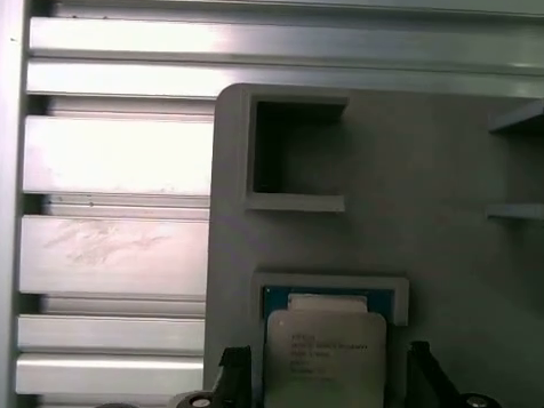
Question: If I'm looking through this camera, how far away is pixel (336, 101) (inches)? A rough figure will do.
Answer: Around 5 in

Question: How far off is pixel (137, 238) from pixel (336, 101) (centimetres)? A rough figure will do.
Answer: Around 10 cm

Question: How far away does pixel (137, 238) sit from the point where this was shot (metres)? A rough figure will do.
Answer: Around 0.19 m

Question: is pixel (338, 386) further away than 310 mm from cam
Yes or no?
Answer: No

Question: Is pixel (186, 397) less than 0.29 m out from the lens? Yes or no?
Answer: Yes

